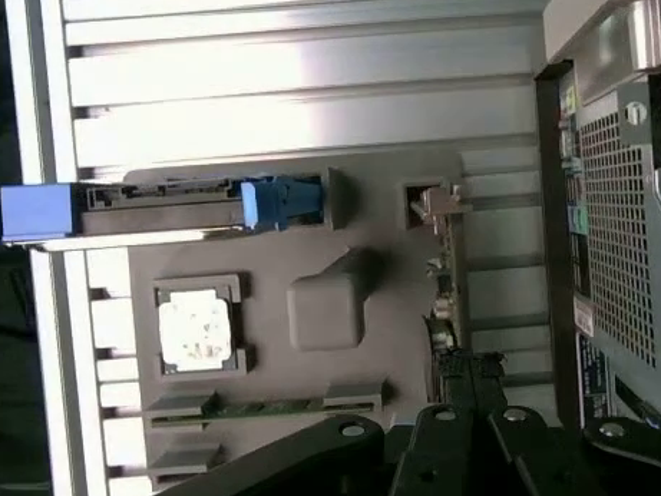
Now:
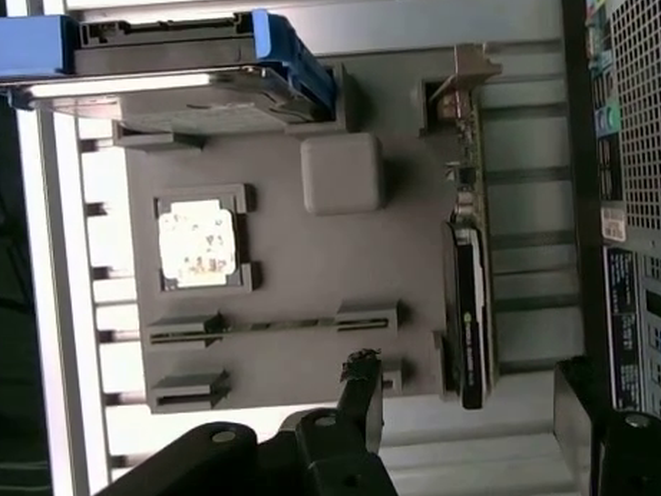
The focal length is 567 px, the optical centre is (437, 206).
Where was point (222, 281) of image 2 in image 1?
[219, 366]
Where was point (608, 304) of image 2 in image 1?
[580, 385]
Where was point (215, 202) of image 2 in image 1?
[212, 292]
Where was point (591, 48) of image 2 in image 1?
[564, 149]
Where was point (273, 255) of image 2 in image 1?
[266, 340]
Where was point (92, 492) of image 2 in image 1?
out of view
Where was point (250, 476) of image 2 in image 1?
on the gripper
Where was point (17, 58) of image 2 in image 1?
[32, 224]
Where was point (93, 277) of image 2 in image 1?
[98, 357]
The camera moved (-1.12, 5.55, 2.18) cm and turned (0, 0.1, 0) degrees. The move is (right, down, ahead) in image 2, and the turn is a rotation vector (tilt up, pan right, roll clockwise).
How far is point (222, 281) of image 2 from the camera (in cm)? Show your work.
Match in image 1: (219, 366)
Lens distortion: small
With the camera's turn undone = (219, 366) rotated by (0, -0.1, 0) degrees = (218, 366)
Disparity in y = 366 - 281 = 85 px
Pixels from centre = 366 - 206 = 160 px
Depth = (focal length * move down - pixels from centre * move ahead) / disparity = (567 * 5.55 - 160 * 2.18) / 85 = (3146.85 - 348.8) / 85 = 2798.05 / 85 = 32.9 cm
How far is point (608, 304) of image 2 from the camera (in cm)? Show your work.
Match in image 1: (580, 385)
Lens distortion: small
With the camera's turn undone = (580, 385) rotated by (0, -0.1, 0) degrees = (579, 385)
Disparity in y = 385 - 304 = 81 px
Pixels from centre = 385 - 206 = 179 px
Depth = (focal length * move down - pixels from centre * move ahead) / disparity = (567 * 5.55 - 179 * 2.18) / 81 = (3146.85 - 390.22) / 81 = 2756.63 / 81 = 34.0 cm
